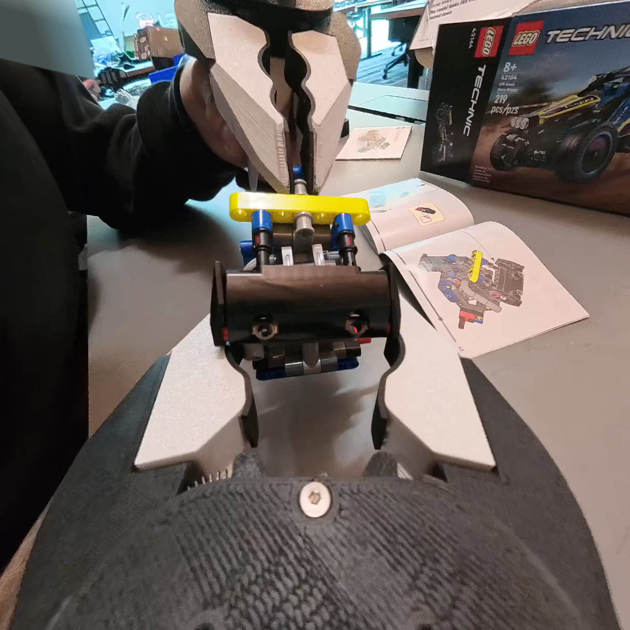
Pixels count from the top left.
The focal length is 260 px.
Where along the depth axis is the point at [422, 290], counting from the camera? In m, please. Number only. 0.216
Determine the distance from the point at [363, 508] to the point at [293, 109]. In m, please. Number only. 0.205
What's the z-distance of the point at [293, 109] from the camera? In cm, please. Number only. 16.7
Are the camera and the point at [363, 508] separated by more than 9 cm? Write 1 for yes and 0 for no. 0
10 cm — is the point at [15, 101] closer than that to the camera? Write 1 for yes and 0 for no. 0
